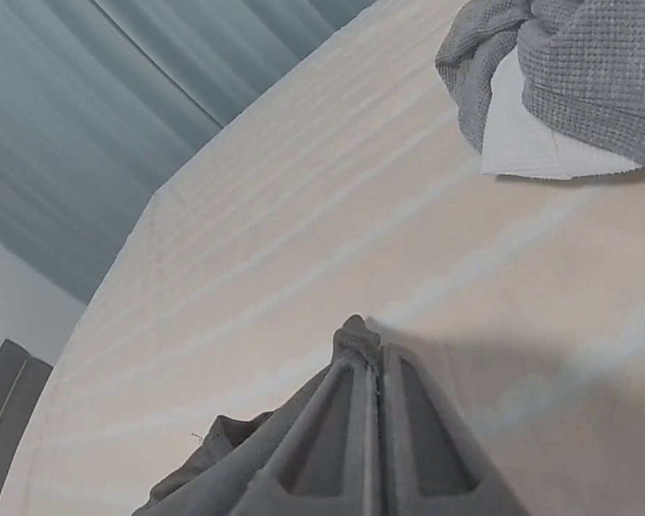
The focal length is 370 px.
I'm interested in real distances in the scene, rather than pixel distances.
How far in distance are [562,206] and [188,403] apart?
328 mm

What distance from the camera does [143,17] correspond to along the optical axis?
112.4 centimetres

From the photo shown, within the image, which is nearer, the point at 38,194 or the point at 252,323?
the point at 252,323

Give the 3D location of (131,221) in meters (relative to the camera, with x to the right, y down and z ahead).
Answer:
(-0.982, -0.150, 1.817)

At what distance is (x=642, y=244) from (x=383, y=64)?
454 millimetres

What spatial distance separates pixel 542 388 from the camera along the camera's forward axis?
0.453 feet

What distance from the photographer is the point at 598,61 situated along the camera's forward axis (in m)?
0.11

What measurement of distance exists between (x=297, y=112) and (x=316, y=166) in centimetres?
26.6

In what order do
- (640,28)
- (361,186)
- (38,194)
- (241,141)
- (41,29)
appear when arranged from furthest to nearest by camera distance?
(38,194)
(41,29)
(241,141)
(361,186)
(640,28)

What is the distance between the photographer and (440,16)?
0.45m

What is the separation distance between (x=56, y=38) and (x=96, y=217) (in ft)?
3.04

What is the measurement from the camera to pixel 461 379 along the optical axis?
16.8 cm

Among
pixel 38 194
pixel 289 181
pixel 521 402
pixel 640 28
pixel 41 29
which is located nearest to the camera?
pixel 640 28

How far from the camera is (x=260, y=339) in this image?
304 millimetres

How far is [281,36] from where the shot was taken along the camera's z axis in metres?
1.16

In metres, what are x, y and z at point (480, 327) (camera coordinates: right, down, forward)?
(0.075, 0.036, 0.174)

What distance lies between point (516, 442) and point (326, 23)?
1330 millimetres

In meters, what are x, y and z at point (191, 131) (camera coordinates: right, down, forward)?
(-0.556, -0.499, 1.442)

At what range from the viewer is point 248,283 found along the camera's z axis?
374 millimetres

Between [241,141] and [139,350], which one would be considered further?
[241,141]

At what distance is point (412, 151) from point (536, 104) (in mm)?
156

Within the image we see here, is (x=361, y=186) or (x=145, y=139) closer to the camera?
(x=361, y=186)

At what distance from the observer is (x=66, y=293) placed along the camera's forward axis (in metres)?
2.33
